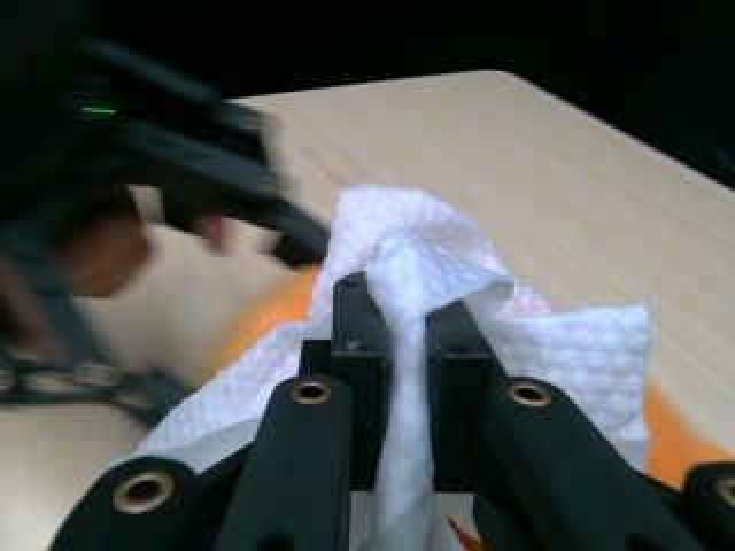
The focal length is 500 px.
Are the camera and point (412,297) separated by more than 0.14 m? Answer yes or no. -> no
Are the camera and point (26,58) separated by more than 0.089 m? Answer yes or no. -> yes
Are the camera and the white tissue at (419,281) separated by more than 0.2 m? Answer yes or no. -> no
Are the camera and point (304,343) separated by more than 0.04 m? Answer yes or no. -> yes
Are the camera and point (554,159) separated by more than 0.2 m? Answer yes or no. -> yes
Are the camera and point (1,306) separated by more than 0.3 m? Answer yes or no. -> no
